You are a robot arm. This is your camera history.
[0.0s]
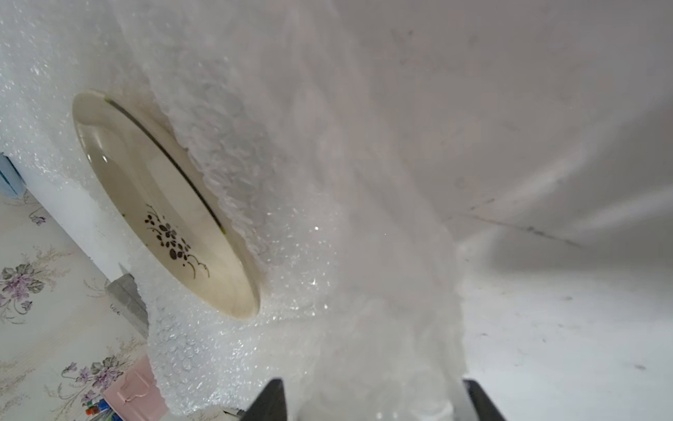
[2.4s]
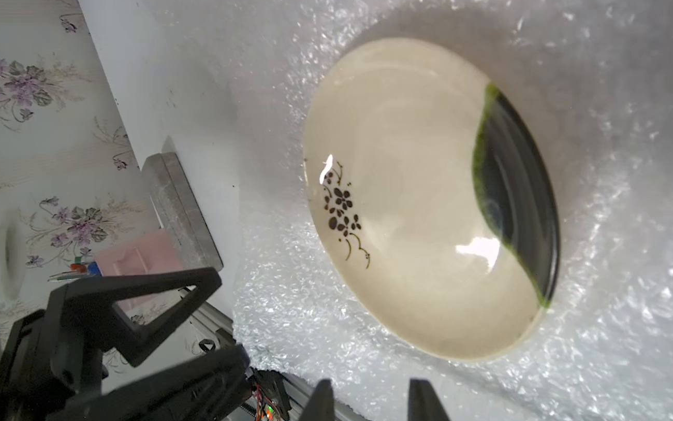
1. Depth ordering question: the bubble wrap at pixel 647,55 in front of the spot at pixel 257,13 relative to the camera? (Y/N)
Y.
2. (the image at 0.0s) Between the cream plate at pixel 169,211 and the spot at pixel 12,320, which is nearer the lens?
The cream plate at pixel 169,211.
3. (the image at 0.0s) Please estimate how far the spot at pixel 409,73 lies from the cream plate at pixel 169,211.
8.3in.
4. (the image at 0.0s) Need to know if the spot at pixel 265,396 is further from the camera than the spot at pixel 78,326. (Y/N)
N.
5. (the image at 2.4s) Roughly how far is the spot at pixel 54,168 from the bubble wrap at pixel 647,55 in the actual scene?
31.1in.
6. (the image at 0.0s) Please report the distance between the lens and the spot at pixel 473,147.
3.5in.
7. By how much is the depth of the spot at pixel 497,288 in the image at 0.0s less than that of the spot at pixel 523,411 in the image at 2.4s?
2.5in.
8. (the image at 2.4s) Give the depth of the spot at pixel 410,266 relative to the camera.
8.0in.
